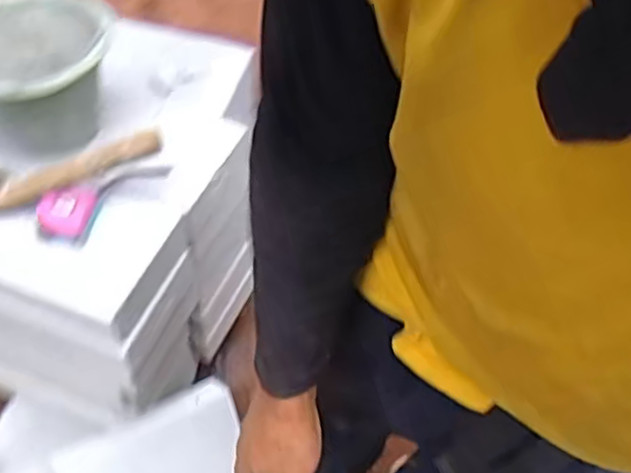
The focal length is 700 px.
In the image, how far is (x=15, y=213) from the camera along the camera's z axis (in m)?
1.01

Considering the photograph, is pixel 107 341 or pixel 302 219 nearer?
pixel 302 219

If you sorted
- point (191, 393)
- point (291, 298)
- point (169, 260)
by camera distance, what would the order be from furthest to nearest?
point (191, 393), point (169, 260), point (291, 298)

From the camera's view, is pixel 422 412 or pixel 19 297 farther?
pixel 19 297

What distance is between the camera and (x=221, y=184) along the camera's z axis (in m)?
1.11

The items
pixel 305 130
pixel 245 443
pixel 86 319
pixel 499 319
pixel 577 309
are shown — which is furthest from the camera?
pixel 86 319

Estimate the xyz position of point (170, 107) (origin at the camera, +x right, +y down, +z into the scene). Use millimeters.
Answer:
(-252, -225, 1225)

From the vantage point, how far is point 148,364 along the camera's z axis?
3.515ft

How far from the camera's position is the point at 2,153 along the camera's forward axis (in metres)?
1.11

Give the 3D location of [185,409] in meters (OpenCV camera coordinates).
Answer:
(-0.220, 0.295, 1.180)

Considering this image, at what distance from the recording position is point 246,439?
0.56 metres

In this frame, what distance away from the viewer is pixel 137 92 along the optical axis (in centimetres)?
132.8

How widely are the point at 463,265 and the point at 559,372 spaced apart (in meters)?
0.07

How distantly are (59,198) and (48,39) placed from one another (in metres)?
0.31

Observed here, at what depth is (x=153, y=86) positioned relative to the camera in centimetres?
134.8

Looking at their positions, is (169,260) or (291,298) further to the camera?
(169,260)

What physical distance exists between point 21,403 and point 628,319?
116.7 centimetres

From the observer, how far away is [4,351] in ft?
4.04

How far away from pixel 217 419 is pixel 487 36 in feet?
3.52

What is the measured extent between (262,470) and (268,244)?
0.641 ft

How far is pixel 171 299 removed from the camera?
109.1 cm

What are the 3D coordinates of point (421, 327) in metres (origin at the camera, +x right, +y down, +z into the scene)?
(0.079, 0.069, 0.527)

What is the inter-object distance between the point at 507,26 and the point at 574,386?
0.599 feet
